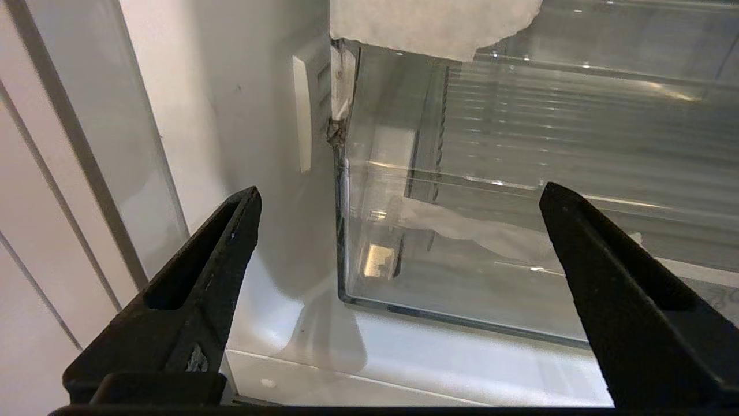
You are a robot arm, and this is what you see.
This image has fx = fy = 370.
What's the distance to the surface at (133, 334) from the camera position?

2.6 inches

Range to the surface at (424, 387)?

6.7 inches

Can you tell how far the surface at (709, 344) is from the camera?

2.6 inches

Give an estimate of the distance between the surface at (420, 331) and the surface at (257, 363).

3.2 inches

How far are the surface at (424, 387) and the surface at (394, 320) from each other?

1.3 inches

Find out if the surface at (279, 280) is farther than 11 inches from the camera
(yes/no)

no

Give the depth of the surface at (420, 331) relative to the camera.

7.3 inches

